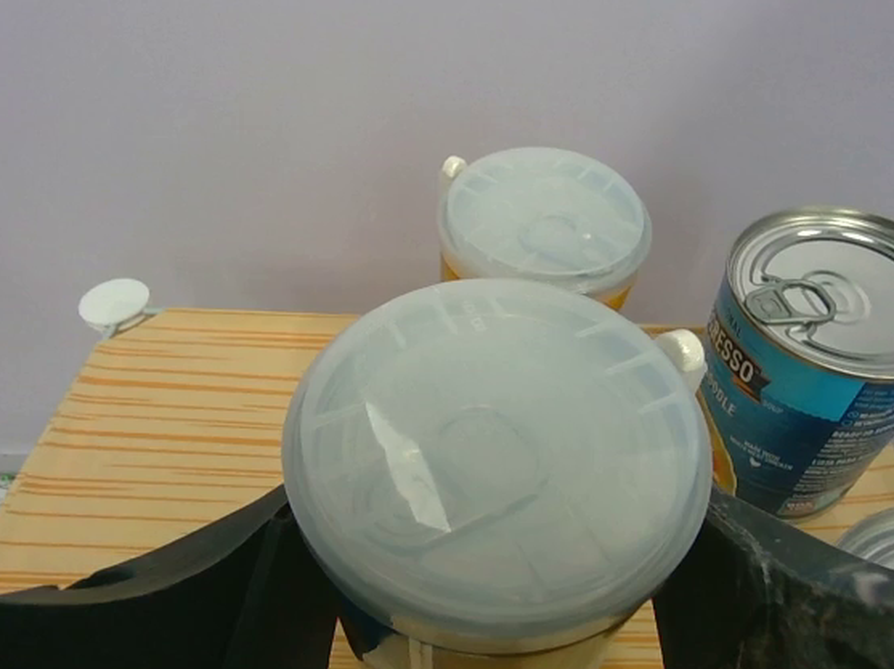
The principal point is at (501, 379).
Q1. Tell me the x, y and z of the white knob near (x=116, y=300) as seen from the camera, in m, with x right, y down, z forward.
A1. (-0.210, -0.043, 0.338)

Q2. What is the position of the blue label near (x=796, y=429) expressed in the camera frame? Axes: x right, y down, z forward. Answer in m.
A2. (0.107, 0.018, 0.226)

Q3. Hey, could you tell me where the white lid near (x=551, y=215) sits relative to the gripper camera? Give me x, y, z in m, with the axes defined as x right, y down, z forward.
A3. (0.015, -0.051, 0.194)

